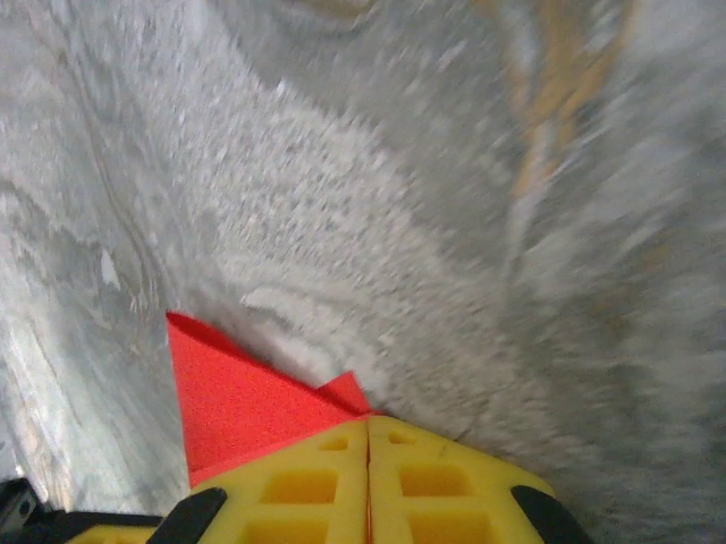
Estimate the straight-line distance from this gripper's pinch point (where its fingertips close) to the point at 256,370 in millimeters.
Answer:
40

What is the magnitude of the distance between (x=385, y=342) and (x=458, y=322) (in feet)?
0.061

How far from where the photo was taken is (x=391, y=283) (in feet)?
0.279

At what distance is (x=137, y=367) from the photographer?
0.196m

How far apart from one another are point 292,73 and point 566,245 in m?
0.065

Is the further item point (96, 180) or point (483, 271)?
point (96, 180)

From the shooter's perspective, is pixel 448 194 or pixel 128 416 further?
pixel 128 416

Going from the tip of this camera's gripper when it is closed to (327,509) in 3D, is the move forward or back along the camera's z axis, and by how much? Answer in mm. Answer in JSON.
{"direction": "back", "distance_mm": 34}

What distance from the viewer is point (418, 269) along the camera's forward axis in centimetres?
8.0

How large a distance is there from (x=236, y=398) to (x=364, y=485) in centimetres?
7.4

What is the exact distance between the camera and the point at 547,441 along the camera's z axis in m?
0.069

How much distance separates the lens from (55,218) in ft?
0.795

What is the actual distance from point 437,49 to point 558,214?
3.2 cm

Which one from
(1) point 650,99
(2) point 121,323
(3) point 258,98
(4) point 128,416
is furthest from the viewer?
(4) point 128,416

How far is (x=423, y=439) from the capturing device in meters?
0.079

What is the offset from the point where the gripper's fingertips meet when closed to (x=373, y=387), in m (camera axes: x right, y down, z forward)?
(0.001, -0.011, 0.001)

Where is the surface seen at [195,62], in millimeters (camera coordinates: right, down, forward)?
(-45, -56, 117)

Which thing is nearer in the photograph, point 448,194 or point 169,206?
point 448,194

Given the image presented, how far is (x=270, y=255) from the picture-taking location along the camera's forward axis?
11.0 centimetres

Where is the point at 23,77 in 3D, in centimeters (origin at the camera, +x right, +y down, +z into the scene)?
(-18.1, -10.4, 23.3)

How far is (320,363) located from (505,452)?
0.153 ft

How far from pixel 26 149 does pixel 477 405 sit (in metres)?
0.297

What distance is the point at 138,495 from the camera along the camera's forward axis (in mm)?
235

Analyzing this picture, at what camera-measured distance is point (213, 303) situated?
13.5 centimetres

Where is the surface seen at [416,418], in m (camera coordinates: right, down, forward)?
(0.010, 0.029, 0.087)

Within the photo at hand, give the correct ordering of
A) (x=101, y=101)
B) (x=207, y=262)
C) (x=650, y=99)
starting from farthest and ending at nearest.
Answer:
(x=101, y=101), (x=207, y=262), (x=650, y=99)

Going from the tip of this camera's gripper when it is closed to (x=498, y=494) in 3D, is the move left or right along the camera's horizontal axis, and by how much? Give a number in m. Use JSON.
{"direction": "right", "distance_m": 0.018}
